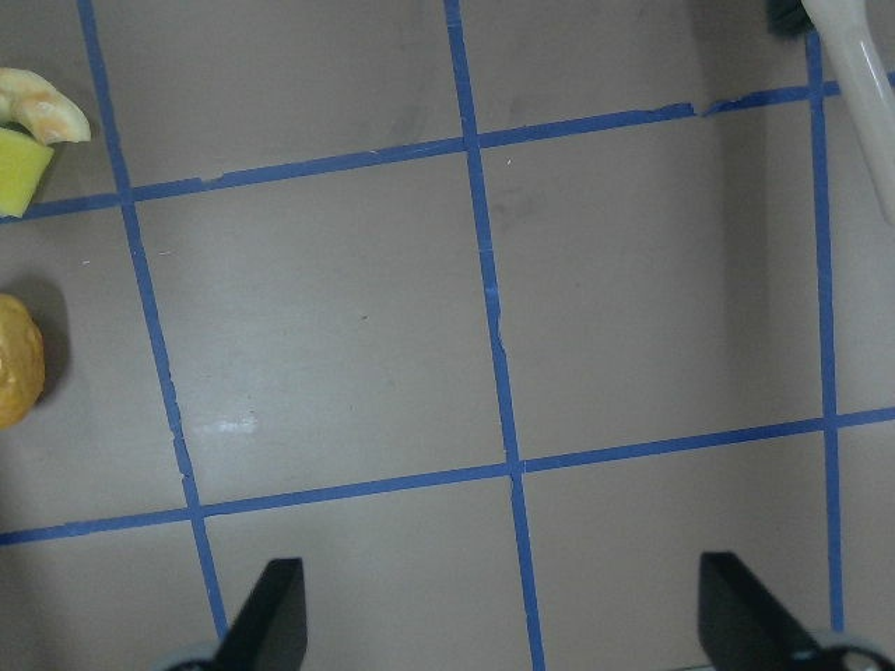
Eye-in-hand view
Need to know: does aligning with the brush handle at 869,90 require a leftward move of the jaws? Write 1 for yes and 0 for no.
0
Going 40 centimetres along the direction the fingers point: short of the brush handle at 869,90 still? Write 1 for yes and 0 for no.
0
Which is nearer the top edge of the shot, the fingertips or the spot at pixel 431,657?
the fingertips
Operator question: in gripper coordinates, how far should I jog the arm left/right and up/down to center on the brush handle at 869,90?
23.1 centimetres to the right / 18.1 centimetres up
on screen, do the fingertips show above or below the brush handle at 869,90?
below
